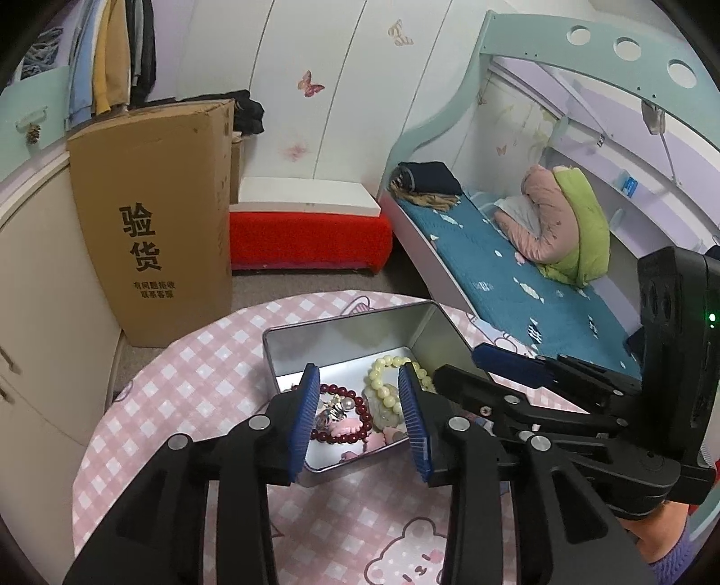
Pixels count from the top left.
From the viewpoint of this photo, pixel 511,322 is 83.5 centimetres away.
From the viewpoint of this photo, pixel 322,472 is 12.1 centimetres away.
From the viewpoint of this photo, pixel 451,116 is 122.0 centimetres away.
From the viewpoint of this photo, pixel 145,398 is 16.7 centimetres away.
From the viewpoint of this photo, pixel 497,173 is 157.7 centimetres away.
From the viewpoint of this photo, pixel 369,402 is 21.6 centimetres away.
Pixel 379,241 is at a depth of 132.9 centimetres.
